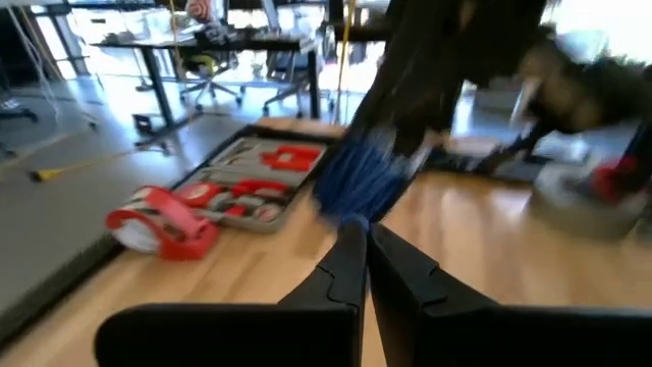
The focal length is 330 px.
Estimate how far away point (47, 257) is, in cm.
165.2
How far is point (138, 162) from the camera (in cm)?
252.3
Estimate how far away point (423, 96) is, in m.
0.168
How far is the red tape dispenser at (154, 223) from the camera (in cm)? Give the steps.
True size: about 11.8 cm
Edges: (128, 203), (200, 258)
Apparent size = sqrt((200 - 128)^2 + (258 - 203)^2) = 91 px
Depth = focal length * true size / apparent size = 330 * 11.8 / 91 = 42.8 cm
